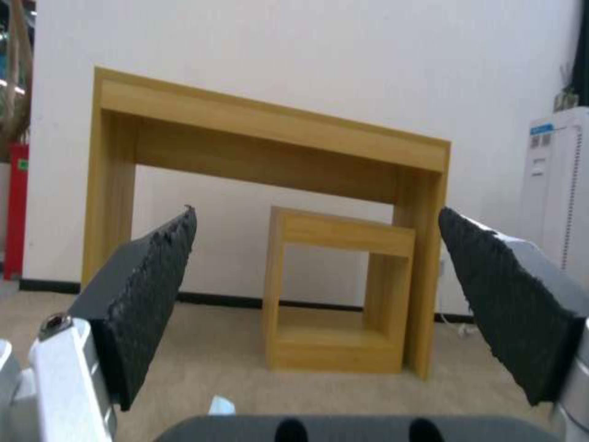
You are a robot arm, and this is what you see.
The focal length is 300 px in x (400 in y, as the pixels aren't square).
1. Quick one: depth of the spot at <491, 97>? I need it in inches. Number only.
75.8
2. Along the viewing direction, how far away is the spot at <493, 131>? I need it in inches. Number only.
76.5
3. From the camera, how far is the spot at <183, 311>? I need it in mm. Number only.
1509
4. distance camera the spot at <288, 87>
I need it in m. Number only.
1.680
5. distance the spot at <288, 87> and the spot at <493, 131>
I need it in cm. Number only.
140.1
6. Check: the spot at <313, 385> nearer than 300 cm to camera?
yes
